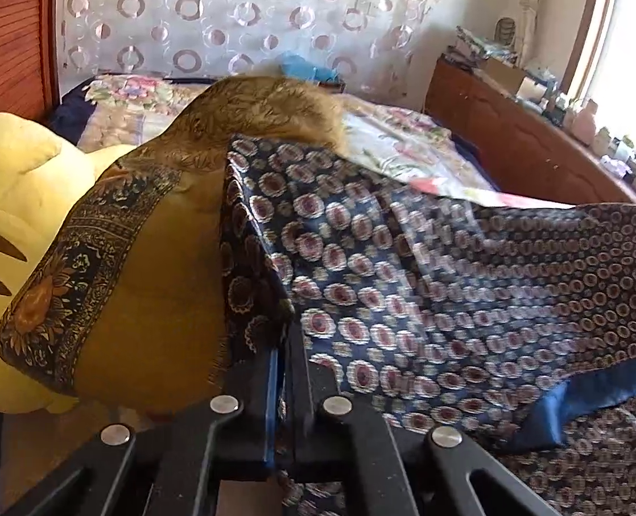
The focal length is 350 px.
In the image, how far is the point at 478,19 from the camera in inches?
70.01

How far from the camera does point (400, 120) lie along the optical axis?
1.33 meters

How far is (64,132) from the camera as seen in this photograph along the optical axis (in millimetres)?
638

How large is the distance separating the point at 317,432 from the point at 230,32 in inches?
78.55

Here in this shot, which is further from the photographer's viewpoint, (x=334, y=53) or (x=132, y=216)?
(x=334, y=53)

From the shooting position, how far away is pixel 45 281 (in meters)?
0.14

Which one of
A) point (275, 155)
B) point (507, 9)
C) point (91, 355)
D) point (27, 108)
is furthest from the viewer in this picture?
point (507, 9)

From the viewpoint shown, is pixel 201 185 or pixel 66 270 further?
pixel 201 185

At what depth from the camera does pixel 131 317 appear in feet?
0.46

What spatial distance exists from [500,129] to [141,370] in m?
1.95

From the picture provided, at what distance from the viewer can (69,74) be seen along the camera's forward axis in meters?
1.40

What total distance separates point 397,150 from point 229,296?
1057 mm

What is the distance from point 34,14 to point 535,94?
2.17m

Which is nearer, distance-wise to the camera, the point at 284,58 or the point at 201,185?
the point at 201,185

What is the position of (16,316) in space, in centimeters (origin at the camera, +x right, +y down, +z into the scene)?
(-14.7, 3.1, 12.4)

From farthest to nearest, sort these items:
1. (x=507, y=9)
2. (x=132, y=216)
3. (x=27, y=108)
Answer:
(x=507, y=9) > (x=27, y=108) > (x=132, y=216)

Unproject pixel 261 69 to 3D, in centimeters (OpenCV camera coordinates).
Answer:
(-29.9, -106.4, 175.9)

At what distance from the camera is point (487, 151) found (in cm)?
170.7

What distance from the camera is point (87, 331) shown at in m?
0.13

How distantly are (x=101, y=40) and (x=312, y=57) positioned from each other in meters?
1.20

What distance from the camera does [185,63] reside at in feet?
5.26

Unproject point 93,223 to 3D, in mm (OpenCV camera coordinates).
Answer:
(-119, -18, 159)

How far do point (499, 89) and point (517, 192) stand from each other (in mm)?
580
